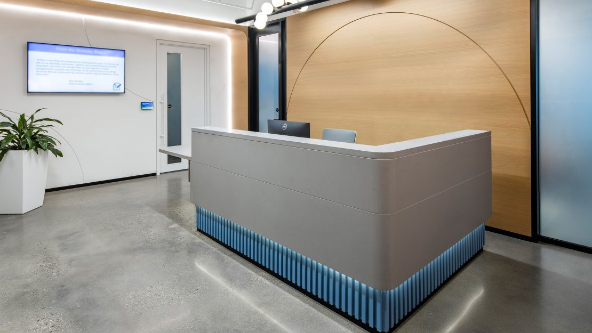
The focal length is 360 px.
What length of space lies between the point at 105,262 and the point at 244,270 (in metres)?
1.21

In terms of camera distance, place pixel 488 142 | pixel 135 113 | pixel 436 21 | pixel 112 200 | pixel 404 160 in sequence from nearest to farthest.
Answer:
1. pixel 404 160
2. pixel 488 142
3. pixel 436 21
4. pixel 112 200
5. pixel 135 113

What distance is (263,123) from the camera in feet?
23.1

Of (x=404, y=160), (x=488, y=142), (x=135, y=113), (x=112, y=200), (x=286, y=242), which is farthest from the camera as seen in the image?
(x=135, y=113)

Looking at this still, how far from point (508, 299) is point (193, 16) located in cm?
617

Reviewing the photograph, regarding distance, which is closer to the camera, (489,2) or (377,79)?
(489,2)

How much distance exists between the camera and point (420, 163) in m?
2.15

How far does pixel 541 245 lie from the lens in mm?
3509

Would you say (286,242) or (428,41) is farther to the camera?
(428,41)

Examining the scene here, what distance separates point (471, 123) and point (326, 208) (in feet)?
8.22

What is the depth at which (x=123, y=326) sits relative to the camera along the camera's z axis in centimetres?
221

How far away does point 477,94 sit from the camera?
3.85 m

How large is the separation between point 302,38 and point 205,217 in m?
3.59

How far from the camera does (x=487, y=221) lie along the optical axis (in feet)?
13.1

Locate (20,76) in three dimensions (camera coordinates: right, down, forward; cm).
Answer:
(-384, -126, 500)

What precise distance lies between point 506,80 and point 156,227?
3.97m

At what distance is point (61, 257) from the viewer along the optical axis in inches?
126

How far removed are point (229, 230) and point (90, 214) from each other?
214 cm

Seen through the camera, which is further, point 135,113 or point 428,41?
point 135,113

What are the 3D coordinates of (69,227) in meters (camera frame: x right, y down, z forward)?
(-2.47, 0.67, 3.93)

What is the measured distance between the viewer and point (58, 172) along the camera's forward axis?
5.48 m

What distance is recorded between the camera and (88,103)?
5667 millimetres

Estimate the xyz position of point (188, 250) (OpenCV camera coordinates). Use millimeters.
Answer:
(-1004, 783, 3370)
